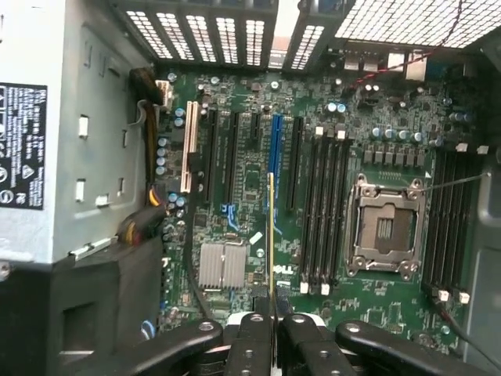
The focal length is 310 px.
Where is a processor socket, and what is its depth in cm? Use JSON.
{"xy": [385, 218], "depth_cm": 30.7}
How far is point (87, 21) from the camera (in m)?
0.18
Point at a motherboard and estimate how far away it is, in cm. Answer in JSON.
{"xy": [371, 242], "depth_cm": 30.6}
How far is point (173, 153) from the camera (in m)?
0.30
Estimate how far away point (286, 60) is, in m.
0.27
